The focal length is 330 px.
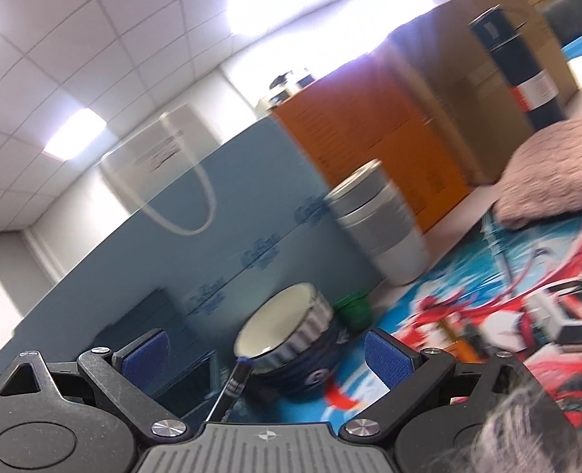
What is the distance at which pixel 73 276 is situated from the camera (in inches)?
13.45

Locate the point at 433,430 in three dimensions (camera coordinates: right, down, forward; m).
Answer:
(0.029, 0.038, 0.053)

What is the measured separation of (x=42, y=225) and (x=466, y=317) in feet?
15.068

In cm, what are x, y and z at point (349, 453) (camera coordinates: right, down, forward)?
(1.1, 3.8, 4.8)

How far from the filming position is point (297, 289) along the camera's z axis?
37.4 cm

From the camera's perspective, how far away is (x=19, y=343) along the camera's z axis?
1.027 ft

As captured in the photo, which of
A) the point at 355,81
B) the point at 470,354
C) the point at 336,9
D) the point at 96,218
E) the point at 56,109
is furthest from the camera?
the point at 336,9

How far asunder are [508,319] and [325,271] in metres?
0.243

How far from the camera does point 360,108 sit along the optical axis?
1.521 ft

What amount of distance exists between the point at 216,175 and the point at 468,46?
44.3 cm

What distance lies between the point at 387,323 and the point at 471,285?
0.103 metres

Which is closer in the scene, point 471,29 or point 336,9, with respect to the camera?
point 471,29

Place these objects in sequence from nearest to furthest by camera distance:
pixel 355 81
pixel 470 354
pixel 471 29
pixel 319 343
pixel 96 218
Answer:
pixel 470 354 < pixel 319 343 < pixel 471 29 < pixel 355 81 < pixel 96 218

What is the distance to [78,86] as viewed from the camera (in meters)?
2.115

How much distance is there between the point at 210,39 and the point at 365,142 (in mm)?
3370

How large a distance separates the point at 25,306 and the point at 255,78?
374.9 centimetres

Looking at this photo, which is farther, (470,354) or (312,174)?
(312,174)

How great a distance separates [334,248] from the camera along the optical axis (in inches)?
16.81

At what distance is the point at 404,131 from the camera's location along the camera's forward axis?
18.57 inches

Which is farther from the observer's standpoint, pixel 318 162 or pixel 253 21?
pixel 253 21

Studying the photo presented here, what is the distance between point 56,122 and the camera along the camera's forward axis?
89.01 inches

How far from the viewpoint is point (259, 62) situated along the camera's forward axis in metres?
3.801

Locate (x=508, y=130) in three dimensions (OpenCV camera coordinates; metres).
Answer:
(0.353, -0.174, 0.429)
